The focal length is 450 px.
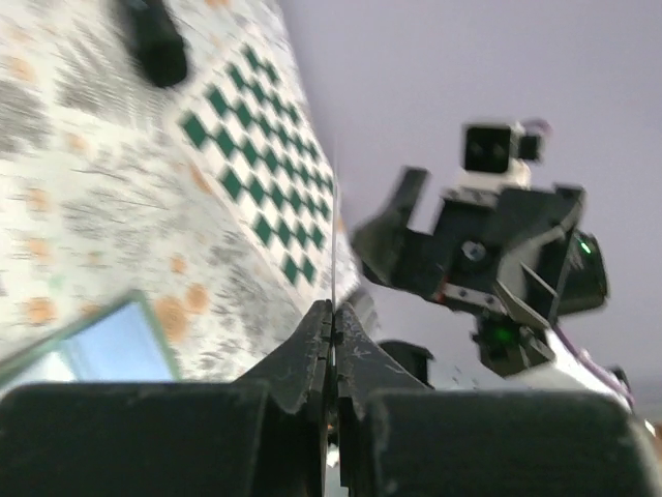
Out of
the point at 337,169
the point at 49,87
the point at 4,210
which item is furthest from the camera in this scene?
the point at 337,169

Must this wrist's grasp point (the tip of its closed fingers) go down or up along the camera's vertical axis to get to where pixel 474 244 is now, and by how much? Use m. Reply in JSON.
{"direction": "up", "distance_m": 0.023}

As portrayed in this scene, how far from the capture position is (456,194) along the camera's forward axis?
355 millimetres

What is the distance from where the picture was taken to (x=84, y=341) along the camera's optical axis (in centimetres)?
30.5

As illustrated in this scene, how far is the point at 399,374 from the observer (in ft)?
0.28

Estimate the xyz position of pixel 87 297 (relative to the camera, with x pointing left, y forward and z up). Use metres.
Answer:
(0.178, 0.326, -0.036)

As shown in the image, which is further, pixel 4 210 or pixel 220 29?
pixel 220 29

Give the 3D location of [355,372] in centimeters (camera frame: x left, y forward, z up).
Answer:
(-0.5, 8.5, -2.4)

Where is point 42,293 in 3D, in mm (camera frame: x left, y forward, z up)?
(192, 296, -30)

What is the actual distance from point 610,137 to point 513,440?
810mm

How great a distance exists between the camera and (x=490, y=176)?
0.36m

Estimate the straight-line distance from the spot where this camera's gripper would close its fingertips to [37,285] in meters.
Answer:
0.24

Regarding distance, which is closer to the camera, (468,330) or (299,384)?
(299,384)

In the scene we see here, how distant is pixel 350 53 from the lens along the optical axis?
2.611ft

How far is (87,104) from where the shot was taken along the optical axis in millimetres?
364

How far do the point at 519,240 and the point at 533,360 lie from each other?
21.1cm

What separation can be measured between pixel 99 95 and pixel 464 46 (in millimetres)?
585

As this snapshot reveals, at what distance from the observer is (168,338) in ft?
1.27

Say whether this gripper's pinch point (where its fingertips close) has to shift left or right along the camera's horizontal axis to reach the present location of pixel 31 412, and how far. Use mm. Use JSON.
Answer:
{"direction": "left", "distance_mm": 22}

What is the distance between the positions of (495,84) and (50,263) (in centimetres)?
69.1

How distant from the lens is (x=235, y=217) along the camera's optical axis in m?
0.52

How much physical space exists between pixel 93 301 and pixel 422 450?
350 mm

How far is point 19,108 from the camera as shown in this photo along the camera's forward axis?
0.31m

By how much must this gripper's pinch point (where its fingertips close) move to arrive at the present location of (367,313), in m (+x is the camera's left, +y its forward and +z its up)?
(-0.070, 0.703, -0.104)

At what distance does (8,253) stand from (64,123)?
0.12m

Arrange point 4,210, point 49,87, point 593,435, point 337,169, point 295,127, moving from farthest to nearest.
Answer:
point 337,169, point 295,127, point 49,87, point 4,210, point 593,435

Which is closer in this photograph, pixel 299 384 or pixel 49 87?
pixel 299 384
